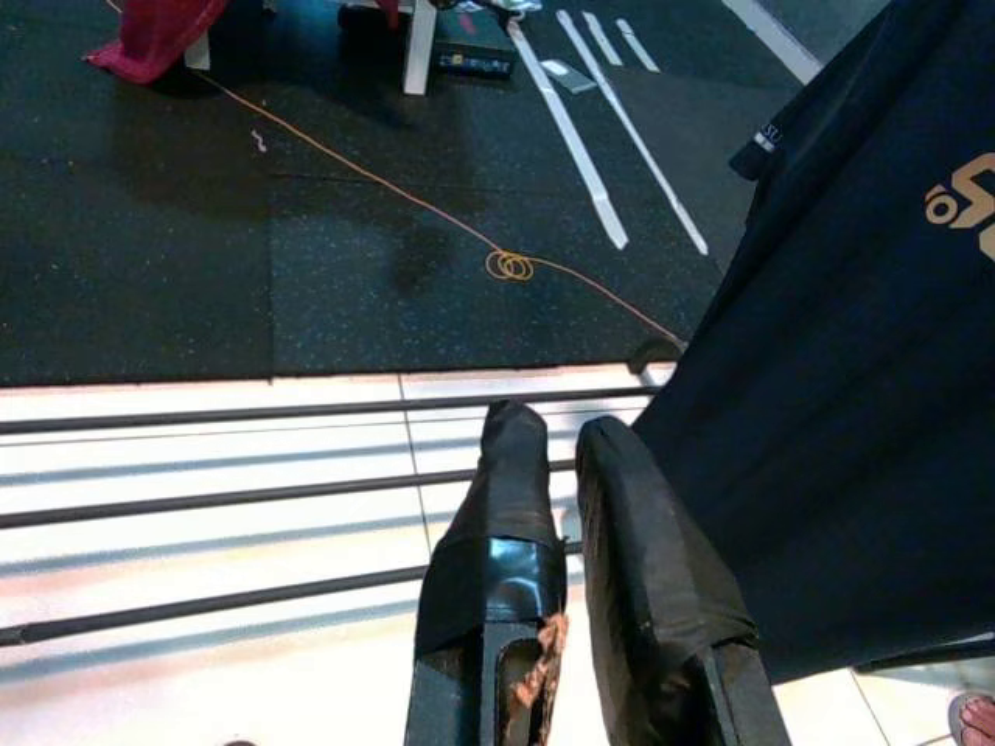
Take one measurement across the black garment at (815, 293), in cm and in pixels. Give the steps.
Real span ≈ 48.4 cm
Endpoints: (815, 81), (815, 670)
Apparent span = 670 − 81 = 589 px
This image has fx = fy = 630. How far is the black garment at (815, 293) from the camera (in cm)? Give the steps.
Distance = focal length × real span ÷ apparent span = 630 × 48.4 ÷ 589 = 51.8 cm
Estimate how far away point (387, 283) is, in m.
1.034
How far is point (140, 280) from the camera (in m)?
0.917
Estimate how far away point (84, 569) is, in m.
0.679
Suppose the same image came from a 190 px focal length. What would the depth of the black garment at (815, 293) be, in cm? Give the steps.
Distance = focal length × real span ÷ apparent span = 190 × 48.4 ÷ 589 = 15.6 cm
